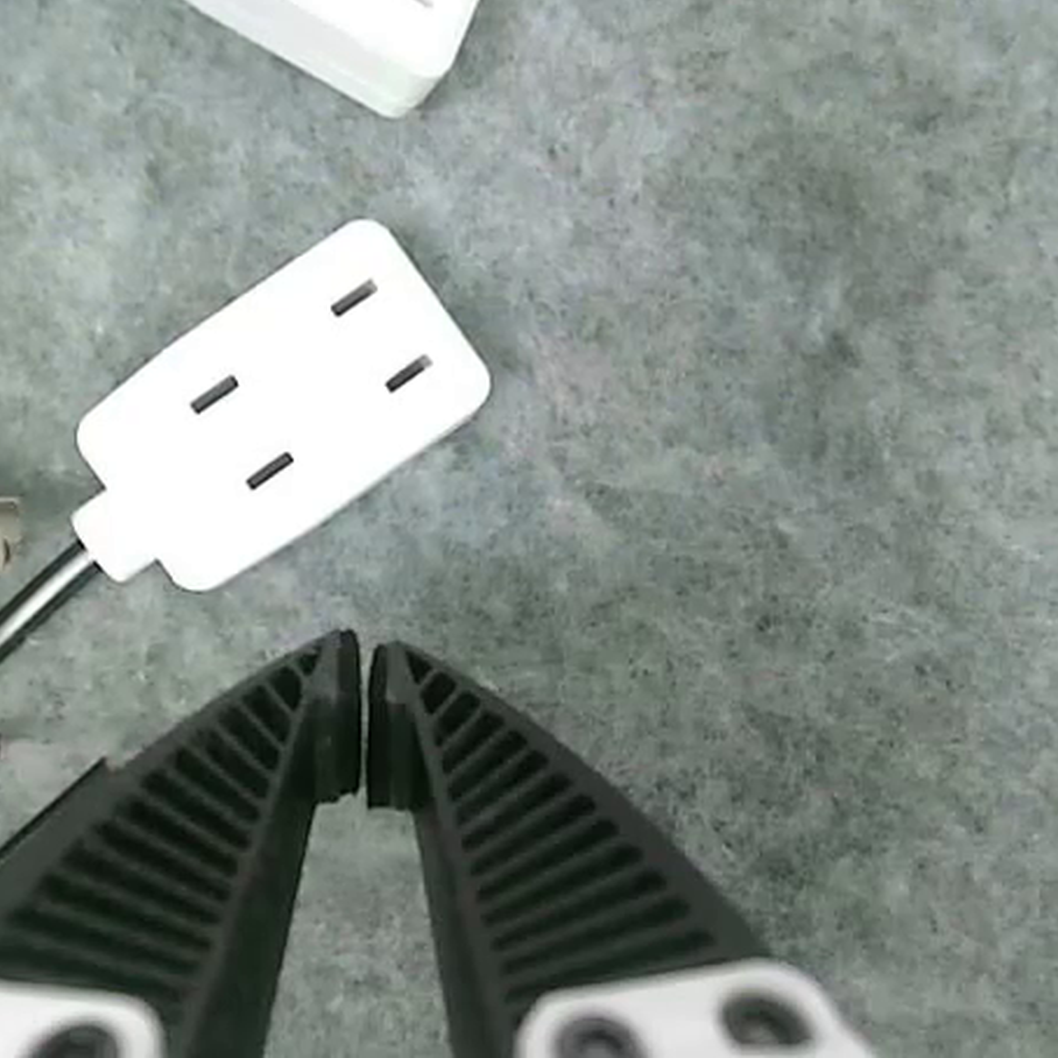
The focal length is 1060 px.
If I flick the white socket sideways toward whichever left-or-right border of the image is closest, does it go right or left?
Left
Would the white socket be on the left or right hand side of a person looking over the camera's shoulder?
Left
